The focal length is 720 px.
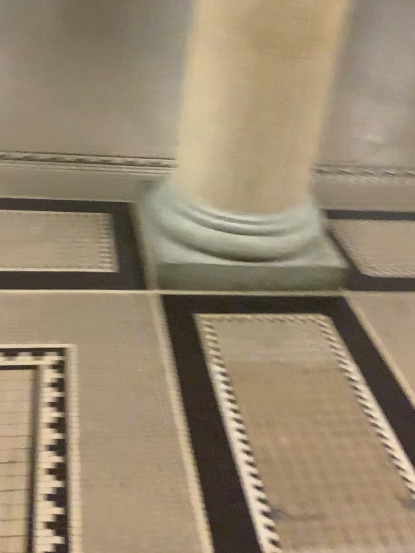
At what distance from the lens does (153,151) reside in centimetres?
365

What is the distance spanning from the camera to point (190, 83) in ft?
8.13

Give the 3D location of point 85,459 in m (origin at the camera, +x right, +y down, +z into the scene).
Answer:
(-0.31, 0.47, 1.88)

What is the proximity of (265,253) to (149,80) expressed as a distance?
8.00ft

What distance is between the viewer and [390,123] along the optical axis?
15.1 feet

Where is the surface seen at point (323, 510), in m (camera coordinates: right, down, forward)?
(0.28, 0.57, 1.85)

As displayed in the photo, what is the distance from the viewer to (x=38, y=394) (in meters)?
2.05

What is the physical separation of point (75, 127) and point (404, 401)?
2.38 metres

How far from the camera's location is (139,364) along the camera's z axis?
224 cm

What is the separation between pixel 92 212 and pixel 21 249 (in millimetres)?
444

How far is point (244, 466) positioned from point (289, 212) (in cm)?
103

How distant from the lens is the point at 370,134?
14.4 ft

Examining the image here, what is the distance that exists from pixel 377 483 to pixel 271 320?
0.73 m

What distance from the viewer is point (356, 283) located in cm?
283

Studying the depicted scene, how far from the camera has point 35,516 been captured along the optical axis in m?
1.71

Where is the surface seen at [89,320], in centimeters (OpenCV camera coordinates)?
(-39, 14, 238)

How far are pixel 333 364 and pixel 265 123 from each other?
828 mm

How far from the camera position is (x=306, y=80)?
2.37 m
